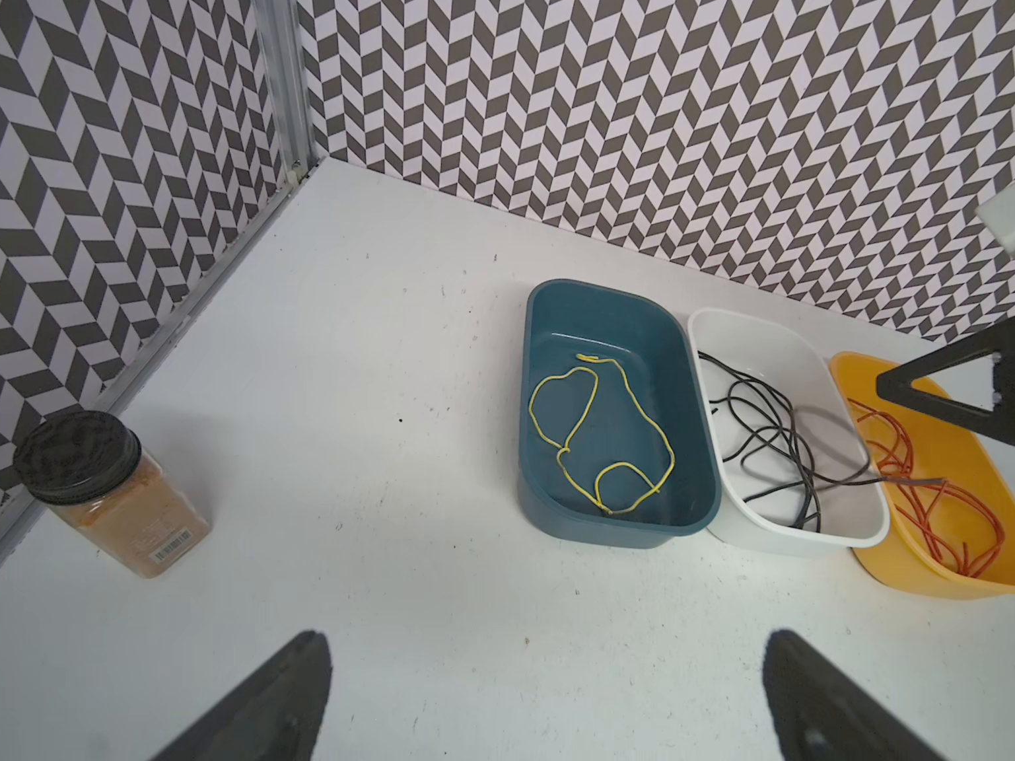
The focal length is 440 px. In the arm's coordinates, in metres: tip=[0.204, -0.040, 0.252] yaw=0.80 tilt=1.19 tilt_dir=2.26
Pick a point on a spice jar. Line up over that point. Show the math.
Spice jar: pixel (108, 496)
Where the gripper would land: (423, 756)
Gap right in the picture ≈ -0.180 m
Gap up in the picture ≈ 0.091 m
Picture right, in the arm's axes = (cos(yaw), sin(yaw)) = (cos(0.80), sin(0.80)) = (0.697, 0.717)
Picture up, in the arm's axes = (-sin(yaw), cos(yaw)) = (-0.717, 0.697)
Move = gap right × picture right + gap up × picture up = -0.180 × (0.697, 0.717) + 0.091 × (-0.717, 0.697) = (-0.191, -0.066) m
Target = tip + move = (0.204, -0.040) + (-0.191, -0.066) = (0.013, -0.106) m
Distance to move = √((-0.191)² + (-0.066)²) = 0.202 m
Lined up to begin with (within 0.02 m)? 0.202 ≥ 0.02, so no
